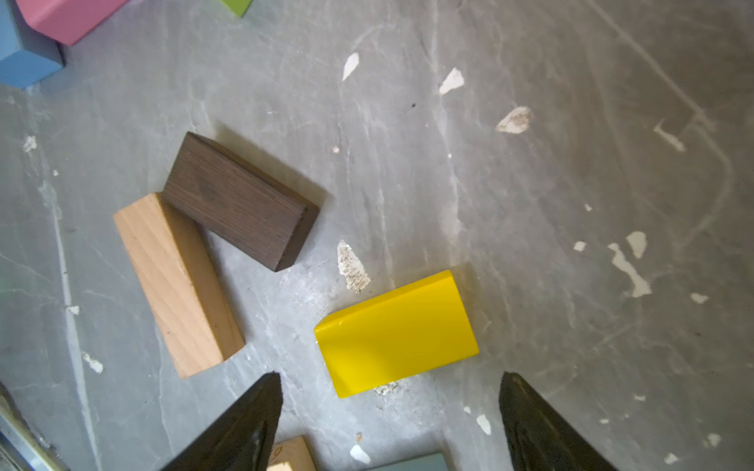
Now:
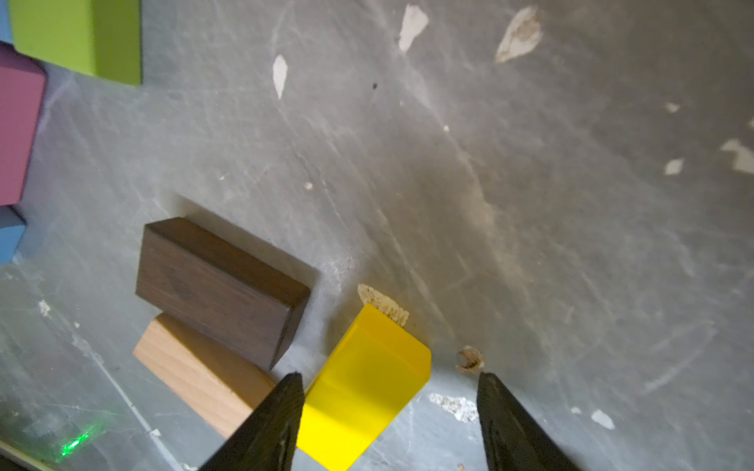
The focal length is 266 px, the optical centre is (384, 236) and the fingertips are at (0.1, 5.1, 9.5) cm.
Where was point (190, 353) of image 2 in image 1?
[171, 236]
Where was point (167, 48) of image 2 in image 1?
[275, 5]
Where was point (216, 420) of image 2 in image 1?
[161, 307]
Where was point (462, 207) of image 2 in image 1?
[440, 214]
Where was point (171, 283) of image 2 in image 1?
[199, 184]
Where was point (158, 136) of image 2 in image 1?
[233, 58]
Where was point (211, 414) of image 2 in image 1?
[159, 299]
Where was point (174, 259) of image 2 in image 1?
[208, 162]
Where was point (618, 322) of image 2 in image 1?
[517, 344]
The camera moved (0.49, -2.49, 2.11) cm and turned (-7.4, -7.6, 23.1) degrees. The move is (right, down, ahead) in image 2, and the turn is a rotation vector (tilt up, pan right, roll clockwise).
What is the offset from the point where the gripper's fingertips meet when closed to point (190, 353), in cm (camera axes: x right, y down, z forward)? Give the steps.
Same point in image 1: (171, 236)
Lens distortion: small, but non-square pixels can throw off triangulation
Depth ≈ 10.3 cm
Right of the camera ≈ -7.6 cm
Down from the camera ≈ 4.2 cm
From the fingertips = (right, down, depth) − fingertips = (-7.6, 4.2, 10.3) − (0.1, 5.1, 9.5) = (-7.7, -0.9, 0.8) cm
Between the fingers? no
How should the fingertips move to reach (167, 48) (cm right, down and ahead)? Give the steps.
Same point in image 1: (275, 5)
Lens distortion: small, but non-square pixels can throw off triangulation
Depth ≈ 8.8 cm
Right of the camera ≈ -7.3 cm
Down from the camera ≈ -5.8 cm
From the fingertips = (right, down, depth) − fingertips = (-7.3, -5.8, 8.8) − (0.1, 5.1, 9.5) = (-7.4, -10.9, -0.7) cm
Between the fingers? no
